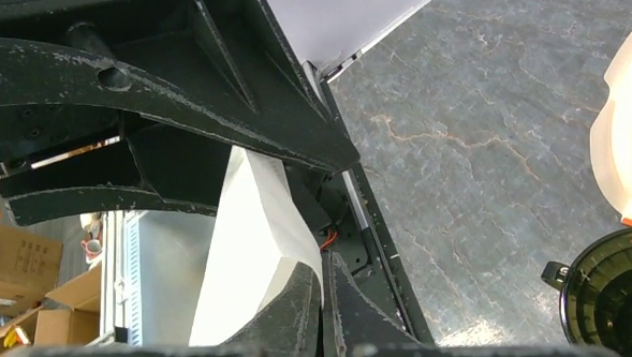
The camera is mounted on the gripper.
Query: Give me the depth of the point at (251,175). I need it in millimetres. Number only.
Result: 147
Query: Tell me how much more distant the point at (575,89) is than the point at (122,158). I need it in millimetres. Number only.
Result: 332
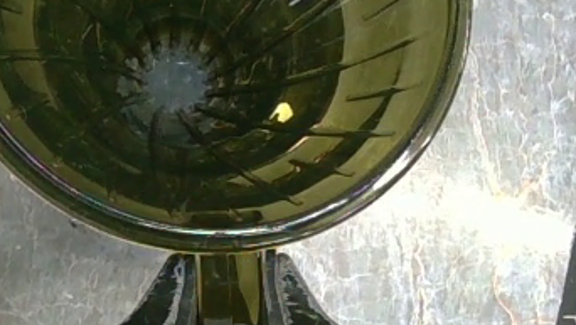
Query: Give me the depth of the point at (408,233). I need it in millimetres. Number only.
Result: 324
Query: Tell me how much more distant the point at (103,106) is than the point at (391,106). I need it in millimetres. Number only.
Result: 45
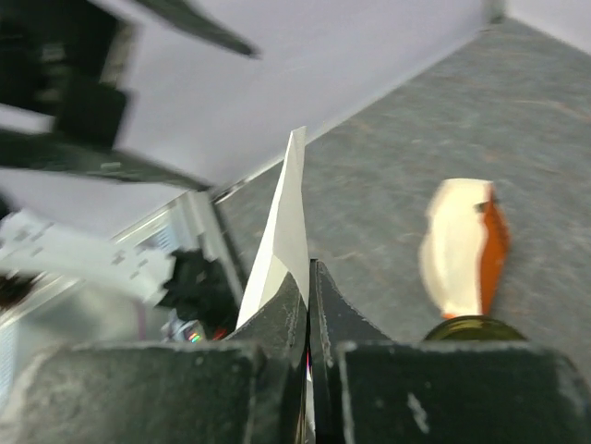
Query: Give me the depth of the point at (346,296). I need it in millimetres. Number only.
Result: 592
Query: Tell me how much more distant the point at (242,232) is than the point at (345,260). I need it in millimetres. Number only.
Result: 118
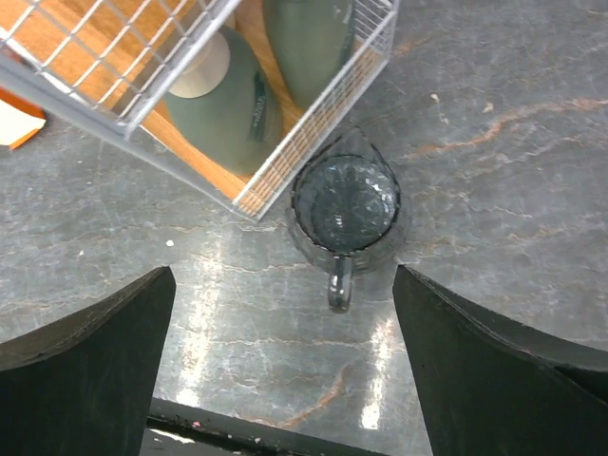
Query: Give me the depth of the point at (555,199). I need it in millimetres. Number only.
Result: 360
